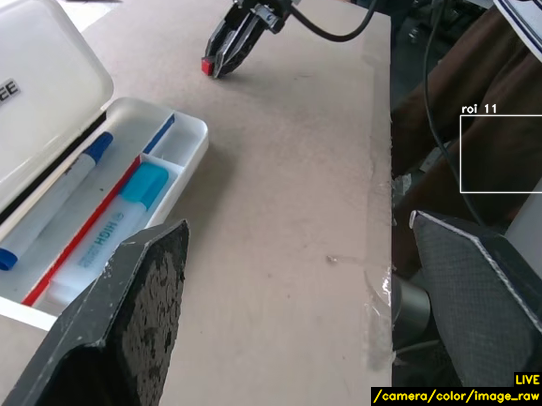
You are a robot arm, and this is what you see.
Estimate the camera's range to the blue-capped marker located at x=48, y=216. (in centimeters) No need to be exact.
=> 23 cm
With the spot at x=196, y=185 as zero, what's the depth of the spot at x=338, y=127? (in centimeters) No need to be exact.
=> 10 cm
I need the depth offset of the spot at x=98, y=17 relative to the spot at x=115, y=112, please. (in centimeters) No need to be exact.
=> 10 cm
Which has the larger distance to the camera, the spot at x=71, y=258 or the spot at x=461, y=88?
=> the spot at x=461, y=88
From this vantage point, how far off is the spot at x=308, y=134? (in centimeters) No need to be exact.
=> 36 cm
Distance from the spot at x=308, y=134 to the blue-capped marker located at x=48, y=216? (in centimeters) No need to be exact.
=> 23 cm
